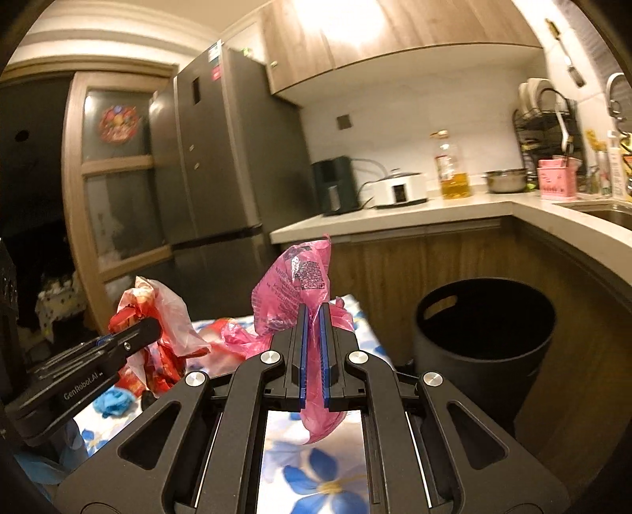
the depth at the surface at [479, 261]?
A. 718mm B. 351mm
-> A
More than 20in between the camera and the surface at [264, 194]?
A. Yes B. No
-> A
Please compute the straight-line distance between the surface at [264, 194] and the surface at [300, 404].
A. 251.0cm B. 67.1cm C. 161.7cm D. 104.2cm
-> D
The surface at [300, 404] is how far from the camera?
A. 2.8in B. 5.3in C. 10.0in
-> A
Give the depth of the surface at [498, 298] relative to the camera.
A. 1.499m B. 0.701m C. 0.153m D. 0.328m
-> D
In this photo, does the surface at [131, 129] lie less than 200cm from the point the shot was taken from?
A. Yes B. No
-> A
